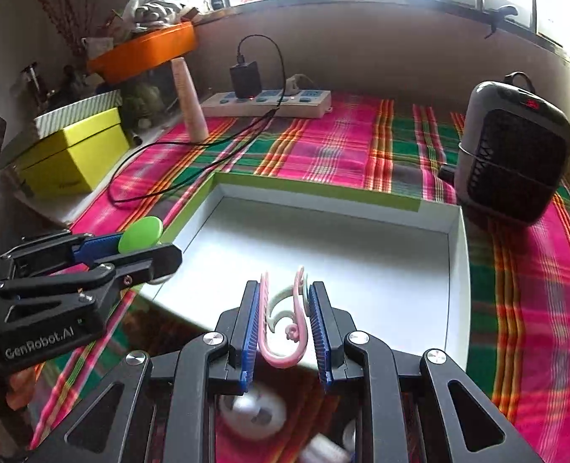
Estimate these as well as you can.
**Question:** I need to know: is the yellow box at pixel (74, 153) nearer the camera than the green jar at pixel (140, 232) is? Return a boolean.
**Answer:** False

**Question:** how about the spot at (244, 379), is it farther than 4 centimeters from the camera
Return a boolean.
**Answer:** True

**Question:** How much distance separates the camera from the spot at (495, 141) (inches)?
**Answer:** Looks like 6.2 inches.

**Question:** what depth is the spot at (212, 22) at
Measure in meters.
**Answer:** Depth: 0.445 meters.

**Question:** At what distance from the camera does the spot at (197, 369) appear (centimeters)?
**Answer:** About 6.4 centimeters from the camera.

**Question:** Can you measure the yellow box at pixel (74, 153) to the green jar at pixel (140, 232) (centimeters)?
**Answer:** That's roughly 33.9 centimeters.

